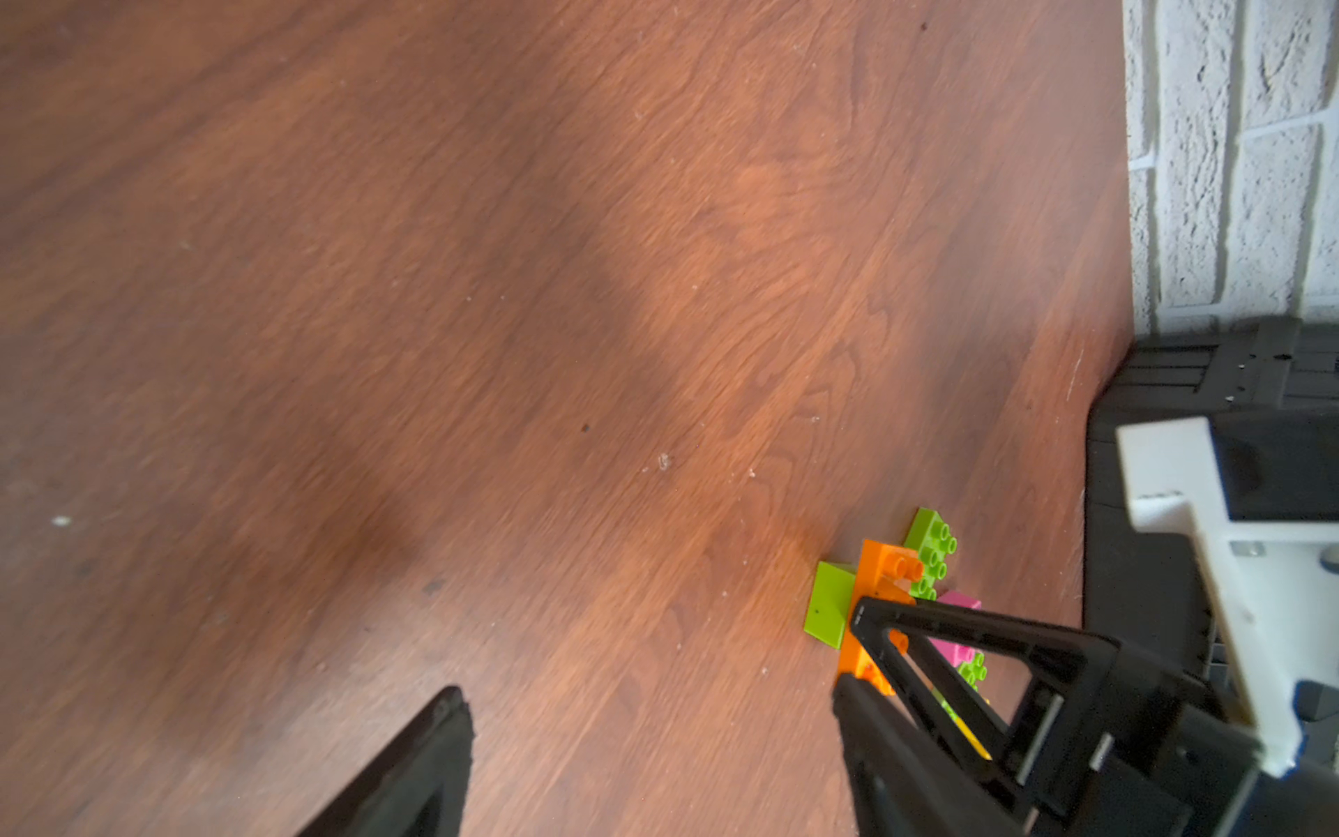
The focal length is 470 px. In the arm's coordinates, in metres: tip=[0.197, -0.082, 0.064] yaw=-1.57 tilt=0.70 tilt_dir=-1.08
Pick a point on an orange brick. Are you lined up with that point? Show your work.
Orange brick: pixel (882, 581)
Spot straight below the gripper: (544, 584)
Gap right in the image: about 0.140 m
Gap up in the image: about -0.028 m
Image right, in the arm's axes = (cos(yaw), sin(yaw)) = (cos(-1.57), sin(-1.57)) = (0.001, -1.000)
Image up, in the arm's axes = (-sin(yaw), cos(yaw)) = (1.000, 0.001)
Move = gap right * image right + gap up * image up = 0.140 * (0.001, -1.000) + (-0.028) * (1.000, 0.001) = (-0.028, -0.140) m
Target = tip + move = (0.197, -0.082) + (-0.028, -0.140) = (0.169, -0.222) m
Length of the move = sqrt((-0.028)^2 + (-0.140)^2) = 0.143 m
Lined up (within 0.02 m)? 0.143 >= 0.02, so no
